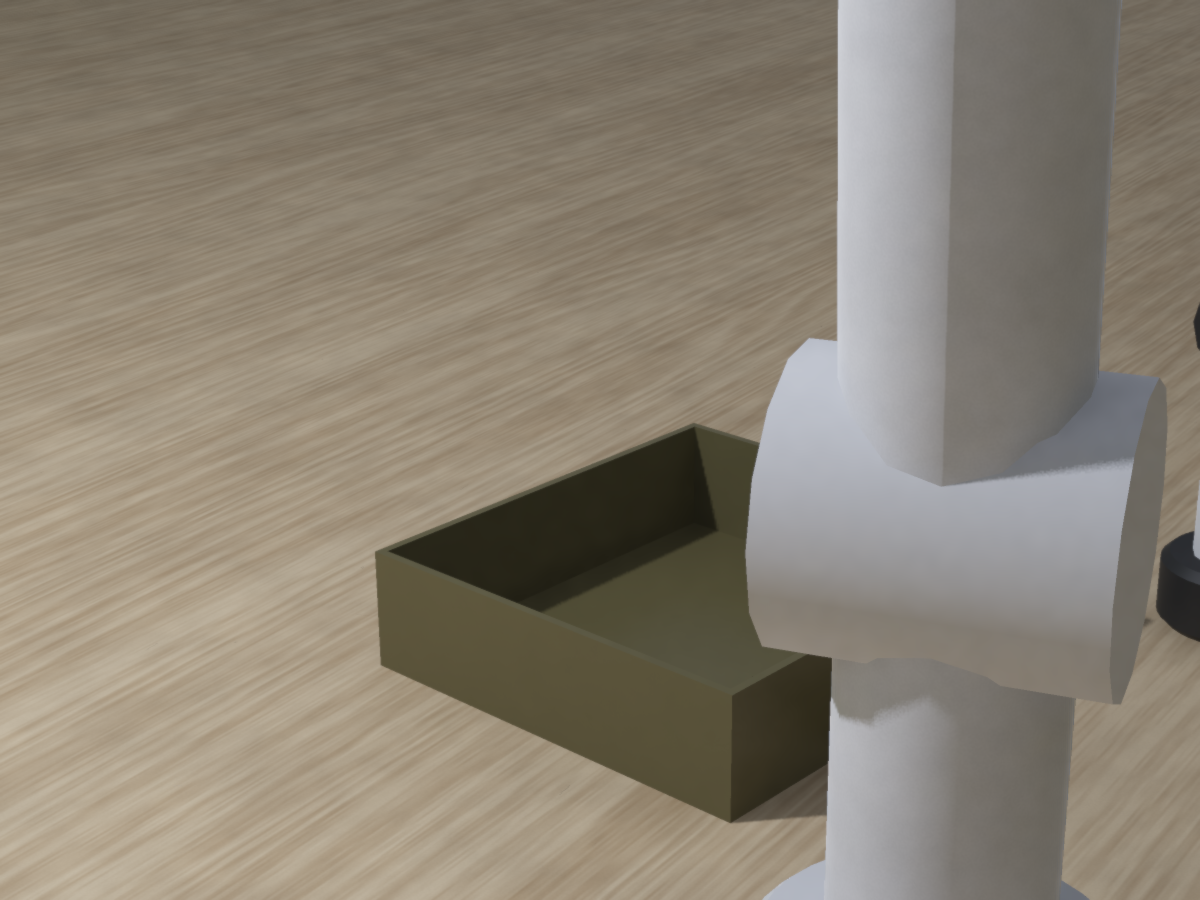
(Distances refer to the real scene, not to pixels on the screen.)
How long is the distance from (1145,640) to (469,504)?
0.376 meters

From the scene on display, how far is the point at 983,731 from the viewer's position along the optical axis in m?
0.653

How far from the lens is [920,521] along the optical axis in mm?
624

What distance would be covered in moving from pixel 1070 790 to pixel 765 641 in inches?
10.74

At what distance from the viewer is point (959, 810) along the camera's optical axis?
664 mm

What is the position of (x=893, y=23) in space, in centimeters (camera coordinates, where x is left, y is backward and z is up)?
(-7.8, -57.1, 11.4)

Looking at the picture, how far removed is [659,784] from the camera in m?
0.890

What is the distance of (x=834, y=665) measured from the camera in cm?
69.0

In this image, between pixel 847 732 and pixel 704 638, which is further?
pixel 704 638

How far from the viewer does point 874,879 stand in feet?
2.248

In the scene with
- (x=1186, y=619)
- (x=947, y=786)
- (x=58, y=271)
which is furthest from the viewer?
(x=58, y=271)

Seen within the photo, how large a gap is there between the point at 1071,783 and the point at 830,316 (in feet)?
2.129

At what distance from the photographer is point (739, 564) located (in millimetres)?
1098

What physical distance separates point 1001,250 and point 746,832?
0.347m

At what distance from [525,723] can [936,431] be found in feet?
1.215

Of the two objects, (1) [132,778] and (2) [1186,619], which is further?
(2) [1186,619]

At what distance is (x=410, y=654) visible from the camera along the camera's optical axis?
983 mm

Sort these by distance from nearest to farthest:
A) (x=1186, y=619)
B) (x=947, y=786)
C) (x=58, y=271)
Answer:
(x=947, y=786), (x=1186, y=619), (x=58, y=271)

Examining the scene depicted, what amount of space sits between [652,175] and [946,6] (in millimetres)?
1332

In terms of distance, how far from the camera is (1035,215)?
1.924 feet

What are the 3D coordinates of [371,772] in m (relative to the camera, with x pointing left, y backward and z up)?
(0.097, -0.908, -0.137)

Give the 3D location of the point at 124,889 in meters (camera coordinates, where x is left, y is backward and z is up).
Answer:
(0.184, -0.826, -0.170)
